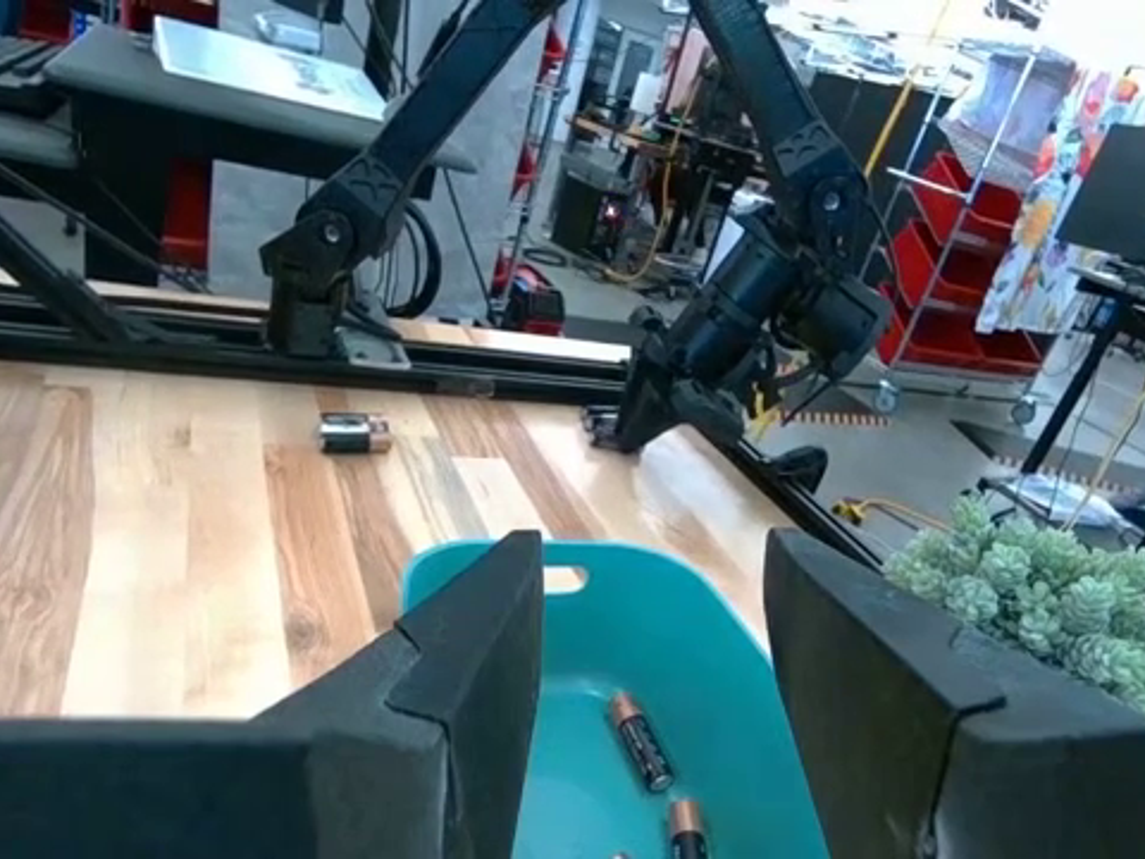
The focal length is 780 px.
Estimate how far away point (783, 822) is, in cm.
29.6
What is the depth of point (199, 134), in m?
0.852
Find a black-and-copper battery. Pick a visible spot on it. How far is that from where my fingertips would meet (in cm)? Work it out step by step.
Where the fingertips would meet: pixel (649, 565), depth ≈ 10.9 cm
Black-and-copper battery: pixel (356, 433), depth ≈ 53.8 cm
Forward = object depth - fingertip depth = 53.8 - 10.9 = 42.9 cm
Right of the fingertips ≈ -16.2 cm
Down from the fingertips ≈ -1.9 cm
Straight-line distance = sqrt(forward^2 + right^2 + down^2) = sqrt(42.9^2 + (-16.2)^2 + (-1.9)^2) = 45.9 cm
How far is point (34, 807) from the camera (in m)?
0.036
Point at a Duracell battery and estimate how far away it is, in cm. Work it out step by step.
Pixel: (642, 748)
Edge pixels: (616, 694), (664, 790)
Apparent size = sqrt((664 - 616)^2 + (790 - 694)^2) = 107 px
Physical size ≈ 5.0 cm
Depth = focal length * physical size / apparent size = 780 * 5.0 / 107 = 36.4 cm
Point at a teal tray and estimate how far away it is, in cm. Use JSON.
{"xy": [647, 635], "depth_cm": 37.8}
